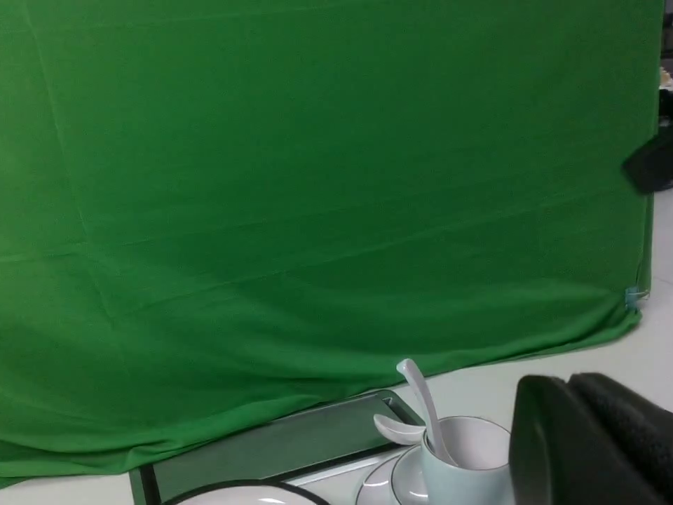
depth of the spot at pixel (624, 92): 31.0 inches
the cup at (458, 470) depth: 18.1 inches
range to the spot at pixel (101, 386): 24.0 inches
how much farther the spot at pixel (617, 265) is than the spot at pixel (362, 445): 8.9 inches
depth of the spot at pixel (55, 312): 22.7 inches
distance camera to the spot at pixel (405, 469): 20.9 inches
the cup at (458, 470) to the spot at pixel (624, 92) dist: 21.6 inches
